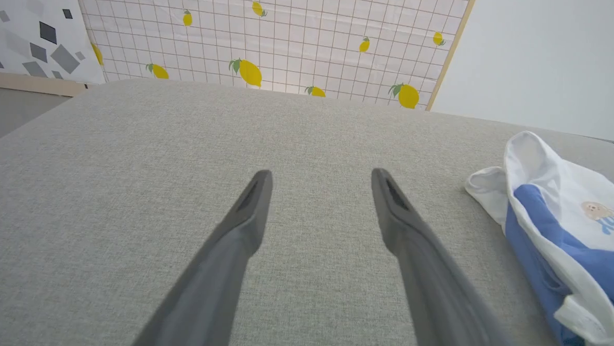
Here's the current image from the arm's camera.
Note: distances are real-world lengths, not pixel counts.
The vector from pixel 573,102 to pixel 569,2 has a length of 46.4 cm.
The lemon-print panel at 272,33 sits 83.5 cm from the camera.
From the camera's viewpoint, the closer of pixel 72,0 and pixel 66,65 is pixel 72,0.
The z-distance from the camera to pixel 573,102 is 106.2 cm.
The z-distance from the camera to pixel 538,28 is 89.1 cm.
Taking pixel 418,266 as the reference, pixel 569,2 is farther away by 75.6 cm.
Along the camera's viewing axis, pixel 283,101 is 41.3 cm out.
